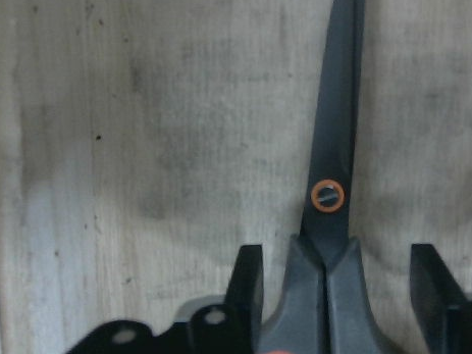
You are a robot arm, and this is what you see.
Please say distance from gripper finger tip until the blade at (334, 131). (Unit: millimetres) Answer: 58 millimetres from the fingertips.
